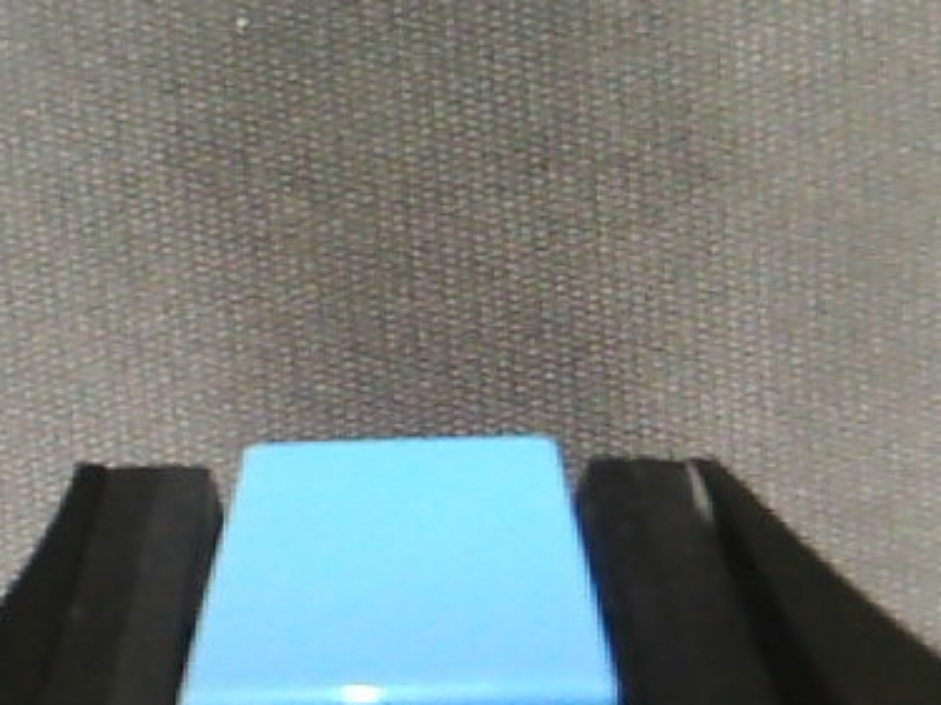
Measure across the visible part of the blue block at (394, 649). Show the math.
Real span ≈ 2.7 cm
Edges: (194, 649), (606, 649)
Span in the image = 606 - 194 = 412 px
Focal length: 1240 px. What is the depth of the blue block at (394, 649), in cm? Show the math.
Depth = focal length × real span / span in the image = 1240 × 2.7 / 412 = 8.1 cm
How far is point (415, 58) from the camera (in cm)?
18.7
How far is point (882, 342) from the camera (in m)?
0.188
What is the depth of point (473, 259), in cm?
19.0
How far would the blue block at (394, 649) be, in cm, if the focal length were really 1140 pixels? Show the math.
Depth = focal length × real span / span in the image = 1140 × 2.7 / 412 = 7.5 cm
